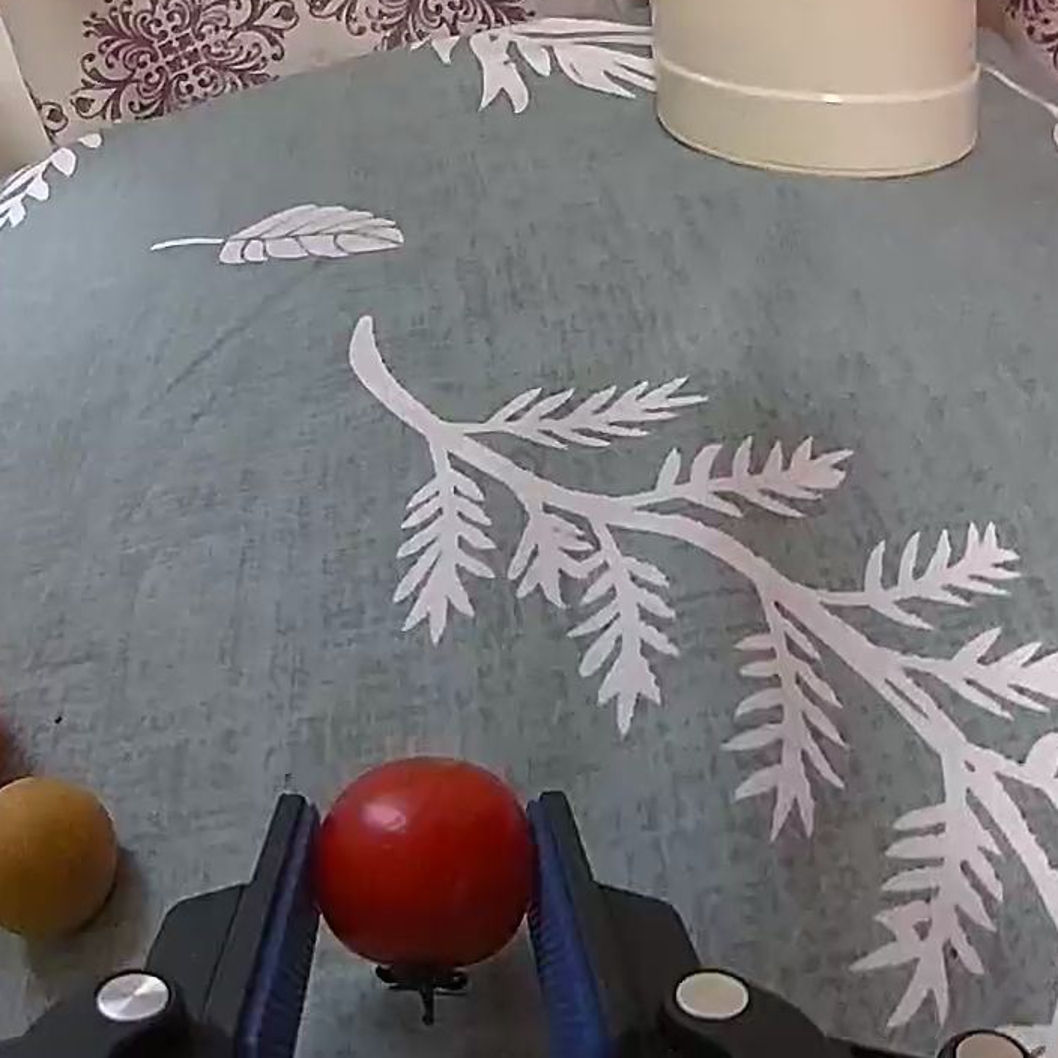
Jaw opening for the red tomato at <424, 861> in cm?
2.9 centimeters
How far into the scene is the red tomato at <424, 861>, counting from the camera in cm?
10.5 centimeters
